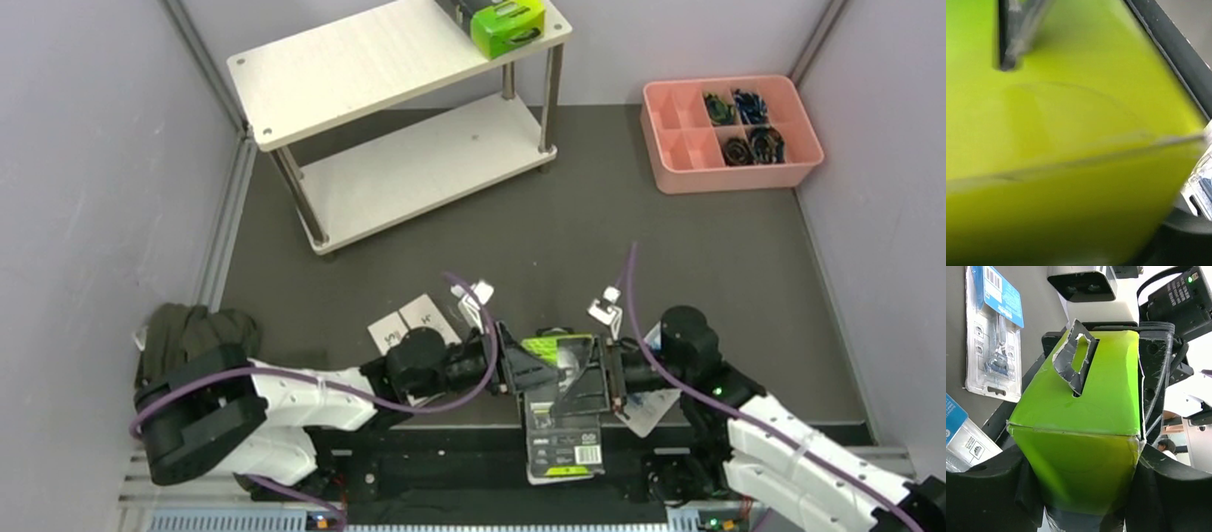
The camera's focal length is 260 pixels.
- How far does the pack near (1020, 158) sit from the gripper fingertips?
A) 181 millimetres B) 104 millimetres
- B)
